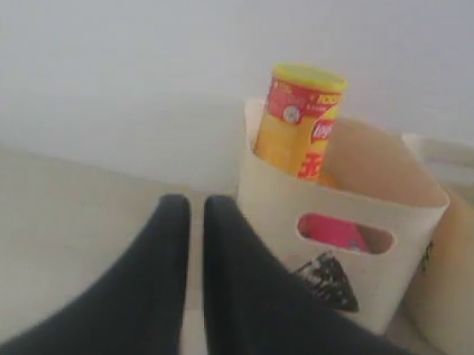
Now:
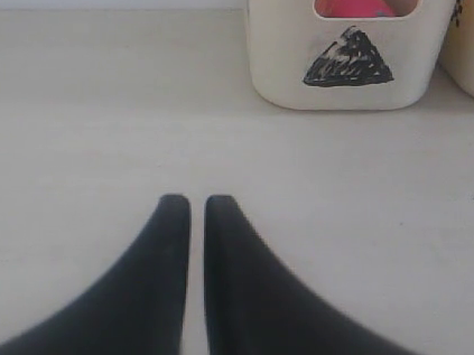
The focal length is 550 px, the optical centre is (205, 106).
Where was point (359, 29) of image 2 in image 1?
[333, 256]
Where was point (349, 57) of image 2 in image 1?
[320, 280]
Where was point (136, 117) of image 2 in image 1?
hidden
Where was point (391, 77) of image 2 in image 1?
[357, 308]
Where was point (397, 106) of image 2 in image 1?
hidden
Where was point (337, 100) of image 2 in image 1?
hidden
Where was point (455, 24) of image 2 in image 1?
[421, 270]
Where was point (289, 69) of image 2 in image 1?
hidden
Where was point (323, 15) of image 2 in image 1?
[303, 235]
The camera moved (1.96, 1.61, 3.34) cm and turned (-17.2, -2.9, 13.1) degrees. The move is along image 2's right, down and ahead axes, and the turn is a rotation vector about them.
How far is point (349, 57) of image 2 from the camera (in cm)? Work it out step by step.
Match in image 1: (320, 280)
Lens distortion: small
Without the rotation = (320, 280) rotated by (17.2, 2.9, -13.1) degrees = (361, 79)
Shift in y = 79 - 57 = 22 px
Pixels from centre = 79 - 106 = -27 px
Depth = (focal length × move down - pixels from centre × move ahead) / shift = (550 × 1.61 - (-27) × 3.34) / 22 = (885.5 - (-90.18)) / 22 = 975.68 / 22 = 44.3 cm
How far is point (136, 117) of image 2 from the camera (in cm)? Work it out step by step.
Match in image 1: hidden, so can't triangulate
Depth ≈ 49.9 cm
